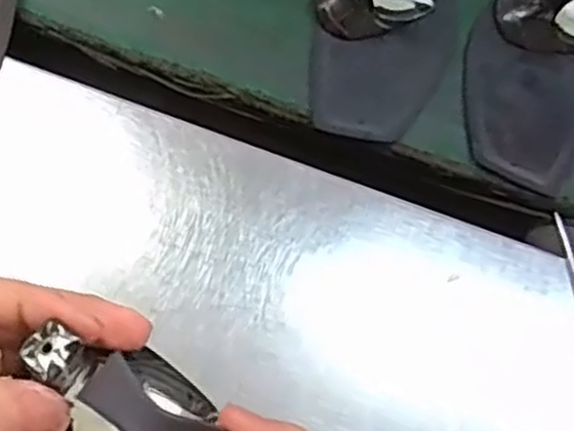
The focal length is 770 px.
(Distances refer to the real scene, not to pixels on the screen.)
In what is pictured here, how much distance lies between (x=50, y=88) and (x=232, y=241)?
14.6cm

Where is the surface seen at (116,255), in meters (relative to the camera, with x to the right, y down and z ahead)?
(-0.095, 0.022, 0.420)

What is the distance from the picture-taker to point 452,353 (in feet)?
1.388

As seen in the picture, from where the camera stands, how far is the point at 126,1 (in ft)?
1.604

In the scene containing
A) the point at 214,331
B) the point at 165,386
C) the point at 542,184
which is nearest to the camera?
the point at 165,386

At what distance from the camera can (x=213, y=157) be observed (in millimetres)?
446

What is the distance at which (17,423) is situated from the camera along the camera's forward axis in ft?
0.725

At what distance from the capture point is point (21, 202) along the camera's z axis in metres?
0.423

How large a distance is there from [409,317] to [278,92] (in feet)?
0.529

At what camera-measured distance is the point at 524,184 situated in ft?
1.597

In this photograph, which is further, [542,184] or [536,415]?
[542,184]

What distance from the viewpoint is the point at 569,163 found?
0.492 metres

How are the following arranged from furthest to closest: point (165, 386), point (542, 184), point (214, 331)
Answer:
point (542, 184) → point (214, 331) → point (165, 386)

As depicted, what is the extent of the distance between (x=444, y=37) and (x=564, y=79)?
80 millimetres

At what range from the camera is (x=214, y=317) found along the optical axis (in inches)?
16.23

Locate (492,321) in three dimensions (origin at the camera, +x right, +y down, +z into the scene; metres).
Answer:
(0.110, 0.057, 0.434)

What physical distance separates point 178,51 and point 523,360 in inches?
10.70

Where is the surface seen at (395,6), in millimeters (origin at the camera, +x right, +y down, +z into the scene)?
(70, -137, 504)

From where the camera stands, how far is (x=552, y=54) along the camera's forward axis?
1.694 ft

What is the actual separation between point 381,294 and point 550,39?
0.719ft

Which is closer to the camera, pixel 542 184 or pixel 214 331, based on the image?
pixel 214 331

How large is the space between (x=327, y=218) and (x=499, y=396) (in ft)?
0.423
